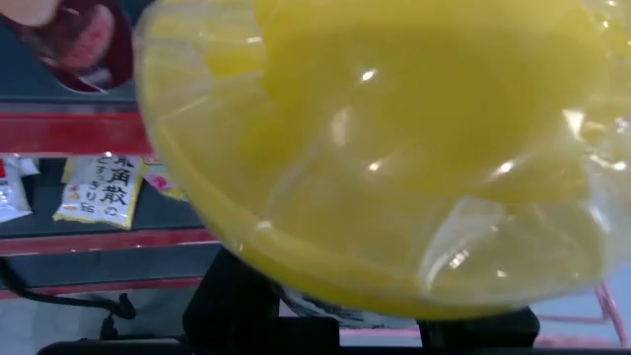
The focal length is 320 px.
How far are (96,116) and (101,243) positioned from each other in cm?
47.7

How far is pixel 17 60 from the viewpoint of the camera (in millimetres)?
247

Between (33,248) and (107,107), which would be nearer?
(107,107)

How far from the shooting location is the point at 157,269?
968mm

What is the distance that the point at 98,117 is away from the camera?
25.0 cm

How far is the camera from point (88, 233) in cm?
60.3

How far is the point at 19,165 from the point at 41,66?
1.584 ft

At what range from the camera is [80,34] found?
19.4cm

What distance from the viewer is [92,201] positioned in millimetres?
599

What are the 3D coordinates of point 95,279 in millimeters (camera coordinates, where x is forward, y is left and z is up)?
(936, 636, -294)

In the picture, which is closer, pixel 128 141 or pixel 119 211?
pixel 128 141

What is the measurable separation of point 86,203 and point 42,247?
11.8cm

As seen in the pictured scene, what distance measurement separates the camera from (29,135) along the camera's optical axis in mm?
254

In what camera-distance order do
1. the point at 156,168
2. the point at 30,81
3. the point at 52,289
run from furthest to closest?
the point at 52,289 → the point at 156,168 → the point at 30,81

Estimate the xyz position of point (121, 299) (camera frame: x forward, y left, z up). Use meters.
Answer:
(0.995, 0.594, -0.373)

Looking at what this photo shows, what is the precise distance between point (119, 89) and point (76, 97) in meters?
0.033

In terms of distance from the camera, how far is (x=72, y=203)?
1.945 ft

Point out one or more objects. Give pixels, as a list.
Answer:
- yellow lid (394,147)
